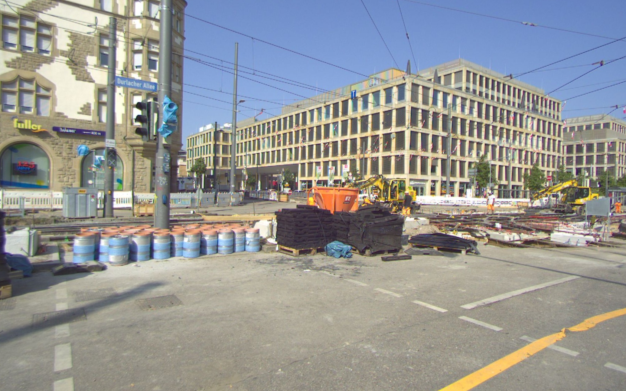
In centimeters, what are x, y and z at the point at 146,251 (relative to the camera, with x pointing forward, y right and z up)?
(724, -334, -108)

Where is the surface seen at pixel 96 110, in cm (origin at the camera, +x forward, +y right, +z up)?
(2396, -1454, 549)

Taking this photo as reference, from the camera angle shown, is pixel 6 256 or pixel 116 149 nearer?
pixel 6 256

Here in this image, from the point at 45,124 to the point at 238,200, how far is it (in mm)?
14986

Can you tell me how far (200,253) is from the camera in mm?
7743

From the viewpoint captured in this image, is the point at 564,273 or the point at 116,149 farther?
the point at 116,149

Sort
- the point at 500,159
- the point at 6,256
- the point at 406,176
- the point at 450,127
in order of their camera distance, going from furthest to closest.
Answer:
1. the point at 500,159
2. the point at 450,127
3. the point at 406,176
4. the point at 6,256

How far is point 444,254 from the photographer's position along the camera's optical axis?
27.3 ft

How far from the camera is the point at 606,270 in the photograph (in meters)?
6.97

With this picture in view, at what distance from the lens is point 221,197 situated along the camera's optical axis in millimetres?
29761

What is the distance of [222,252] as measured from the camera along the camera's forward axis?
25.8 ft

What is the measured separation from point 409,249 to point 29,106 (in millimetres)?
24472

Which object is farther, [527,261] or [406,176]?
[406,176]

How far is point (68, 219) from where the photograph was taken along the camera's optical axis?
1436cm

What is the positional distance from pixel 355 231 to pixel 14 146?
2357 cm

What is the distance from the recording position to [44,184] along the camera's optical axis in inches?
883

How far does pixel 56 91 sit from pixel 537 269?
26.7m

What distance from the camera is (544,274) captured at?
657 cm

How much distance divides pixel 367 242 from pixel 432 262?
1481 millimetres

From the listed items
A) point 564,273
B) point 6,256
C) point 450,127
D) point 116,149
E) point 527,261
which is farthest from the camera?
point 450,127

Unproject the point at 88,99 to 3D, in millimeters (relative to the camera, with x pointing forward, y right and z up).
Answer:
(23398, -14791, 6038)

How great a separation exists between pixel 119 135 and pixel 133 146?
112cm

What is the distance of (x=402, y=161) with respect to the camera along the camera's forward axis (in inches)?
2333
